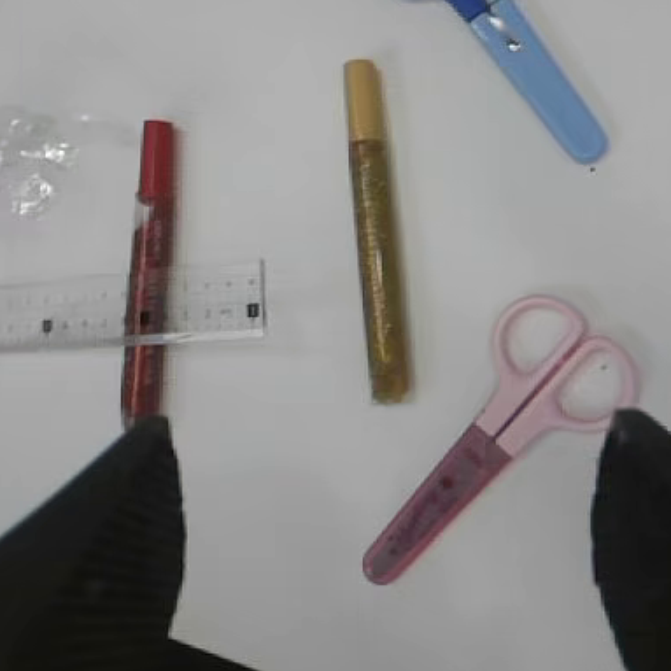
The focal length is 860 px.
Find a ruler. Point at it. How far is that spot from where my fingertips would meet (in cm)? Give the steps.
Where the fingertips would meet: pixel (382, 438), depth: about 12.1 cm
Ruler: pixel (218, 303), depth: about 32.1 cm
Ahead = object depth - fingertip depth = 32.1 - 12.1 = 20.0 cm
Right of the fingertips: about -6.3 cm
Down from the fingertips: about -0.8 cm
Straight-line distance = sqrt(ahead^2 + right^2 + down^2) = sqrt(20.0^2 + (-6.3)^2 + (-0.8)^2) = 21.0 cm
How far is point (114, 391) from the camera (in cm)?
35.3
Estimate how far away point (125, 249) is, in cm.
35.9
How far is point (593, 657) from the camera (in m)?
0.29
